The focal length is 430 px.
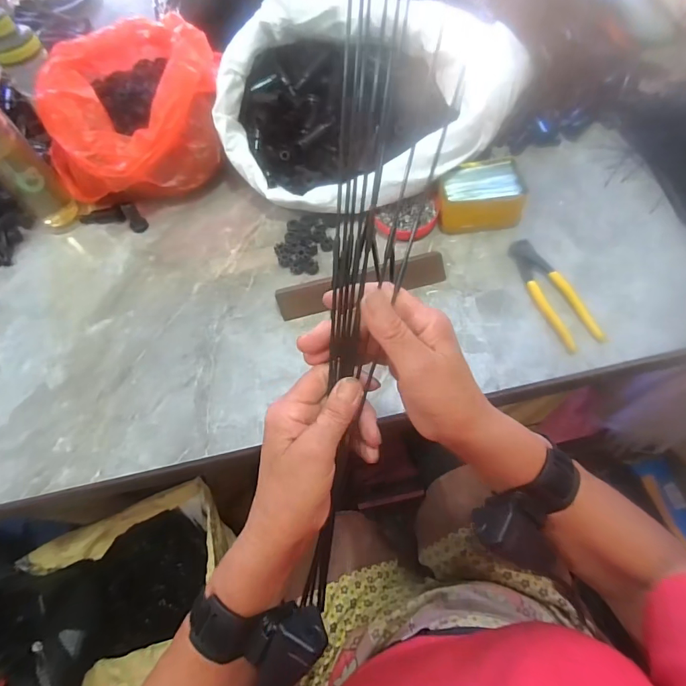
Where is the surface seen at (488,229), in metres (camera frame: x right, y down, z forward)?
(0.205, -0.158, 0.587)

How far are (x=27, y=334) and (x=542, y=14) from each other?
0.93 meters

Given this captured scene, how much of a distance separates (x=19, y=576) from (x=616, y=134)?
43.00 inches

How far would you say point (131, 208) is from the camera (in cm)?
63.6

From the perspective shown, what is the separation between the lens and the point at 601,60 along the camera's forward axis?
685 millimetres

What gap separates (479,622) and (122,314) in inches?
21.94

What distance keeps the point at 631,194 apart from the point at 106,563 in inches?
37.72

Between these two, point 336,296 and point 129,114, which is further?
point 129,114

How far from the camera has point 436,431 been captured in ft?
1.04

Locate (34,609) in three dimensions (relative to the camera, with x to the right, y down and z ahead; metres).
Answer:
(-0.416, 0.362, 0.621)

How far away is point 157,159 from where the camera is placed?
0.60m

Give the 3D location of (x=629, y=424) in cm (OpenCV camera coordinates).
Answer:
(62.1, 17.5, 89.3)

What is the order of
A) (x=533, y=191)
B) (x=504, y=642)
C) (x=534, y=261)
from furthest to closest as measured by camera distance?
(x=533, y=191) > (x=534, y=261) > (x=504, y=642)

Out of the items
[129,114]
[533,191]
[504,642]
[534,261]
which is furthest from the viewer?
[129,114]

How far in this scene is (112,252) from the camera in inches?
25.74

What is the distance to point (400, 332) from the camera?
293 millimetres

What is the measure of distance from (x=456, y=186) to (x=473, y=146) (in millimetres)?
56

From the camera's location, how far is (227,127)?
606 millimetres

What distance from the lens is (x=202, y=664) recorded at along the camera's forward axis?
30.3 cm

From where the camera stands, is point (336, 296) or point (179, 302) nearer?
point (336, 296)

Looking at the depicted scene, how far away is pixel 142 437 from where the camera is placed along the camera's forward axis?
1.673 ft

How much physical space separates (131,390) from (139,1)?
1.00 m

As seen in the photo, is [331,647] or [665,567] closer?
[665,567]
